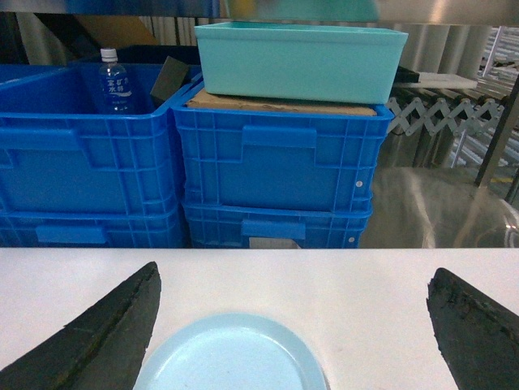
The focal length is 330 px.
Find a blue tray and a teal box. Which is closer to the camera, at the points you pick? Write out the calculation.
Blue tray: at (230, 357), depth ≈ 35.4 cm
Teal box: at (300, 62), depth ≈ 48.5 cm
Compare the depths: 35.4 < 48.5
Answer: blue tray
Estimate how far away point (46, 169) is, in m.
0.453
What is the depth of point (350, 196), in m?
0.514
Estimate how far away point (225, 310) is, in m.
0.415
